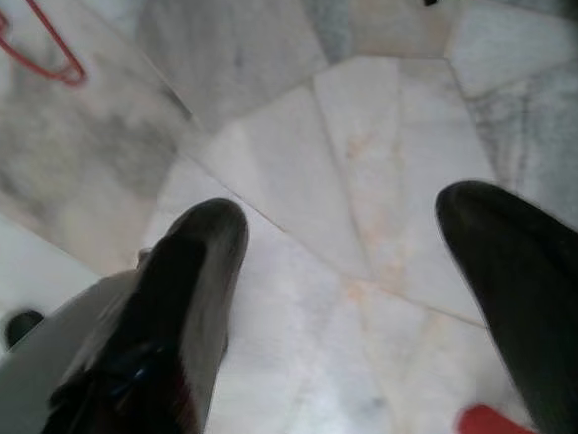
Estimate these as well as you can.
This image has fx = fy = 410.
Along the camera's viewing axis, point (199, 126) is 645 mm out.
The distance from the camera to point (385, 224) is 658 mm.
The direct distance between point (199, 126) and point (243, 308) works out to 295 mm.
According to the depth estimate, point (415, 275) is 650 mm from the camera.
